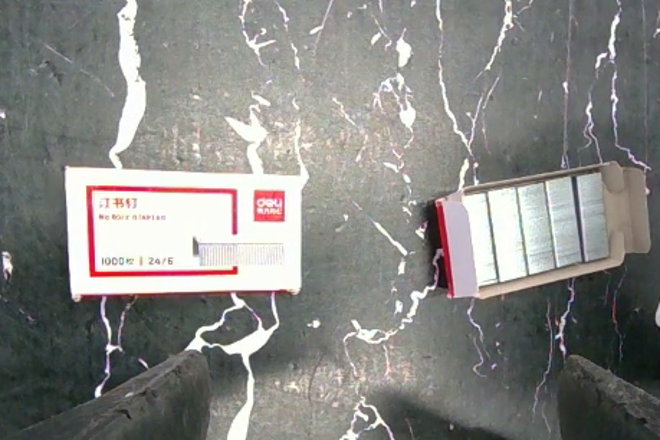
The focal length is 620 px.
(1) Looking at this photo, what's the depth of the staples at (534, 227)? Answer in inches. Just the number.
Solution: 9.5
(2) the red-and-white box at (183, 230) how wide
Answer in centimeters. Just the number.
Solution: 3.7
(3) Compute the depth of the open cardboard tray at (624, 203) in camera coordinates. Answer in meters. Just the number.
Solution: 0.245
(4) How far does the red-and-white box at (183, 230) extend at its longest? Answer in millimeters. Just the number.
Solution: 68
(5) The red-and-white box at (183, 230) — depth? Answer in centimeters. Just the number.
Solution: 18.9
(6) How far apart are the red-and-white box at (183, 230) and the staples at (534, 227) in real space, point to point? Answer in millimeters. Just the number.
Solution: 130
